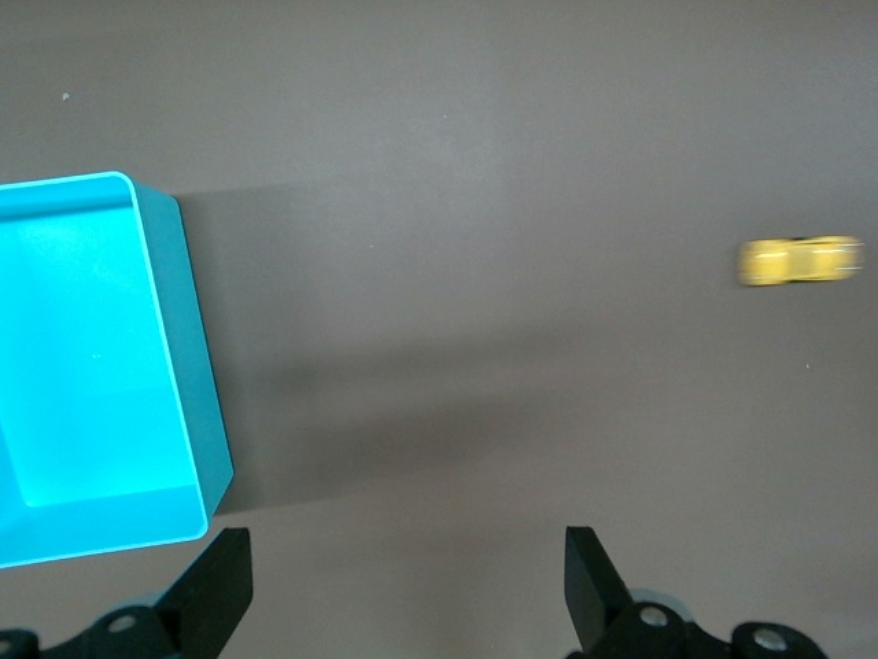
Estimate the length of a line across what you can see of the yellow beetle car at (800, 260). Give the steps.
Physical span ~ 4.4 cm
Endpoints: (799, 237), (802, 280)
Span in the image = sqrt((802 - 799)**2 + (280 - 237)**2) = 43 px
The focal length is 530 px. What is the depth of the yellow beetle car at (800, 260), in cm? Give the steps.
Depth = focal length * physical span / span in the image = 530 * 4.4 / 43 = 54.2 cm
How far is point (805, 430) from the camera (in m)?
0.593
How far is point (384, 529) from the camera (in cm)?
58.6
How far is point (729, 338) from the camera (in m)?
0.564
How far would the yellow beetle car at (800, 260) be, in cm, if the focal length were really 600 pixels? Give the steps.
Depth = focal length * physical span / span in the image = 600 * 4.4 / 43 = 61.4 cm
